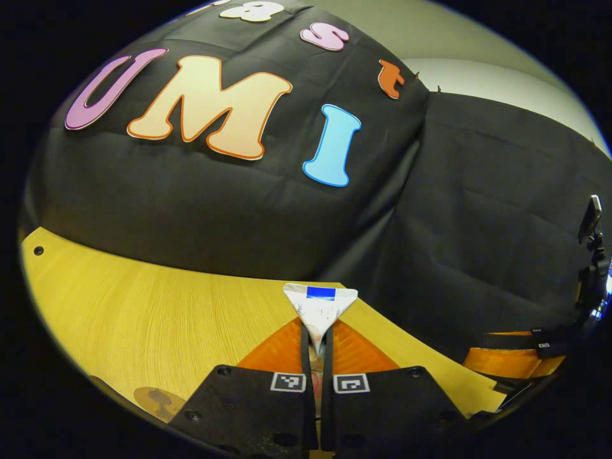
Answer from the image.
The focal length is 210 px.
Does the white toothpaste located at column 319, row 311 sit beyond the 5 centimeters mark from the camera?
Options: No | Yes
Yes
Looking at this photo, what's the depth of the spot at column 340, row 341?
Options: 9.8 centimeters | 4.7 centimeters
9.8 centimeters
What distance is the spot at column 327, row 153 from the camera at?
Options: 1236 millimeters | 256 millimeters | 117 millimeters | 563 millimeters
563 millimeters
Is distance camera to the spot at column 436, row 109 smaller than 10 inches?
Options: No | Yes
No
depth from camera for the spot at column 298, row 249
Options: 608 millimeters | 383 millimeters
608 millimeters
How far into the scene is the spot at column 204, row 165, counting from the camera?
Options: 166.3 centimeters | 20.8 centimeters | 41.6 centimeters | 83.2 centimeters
41.6 centimeters
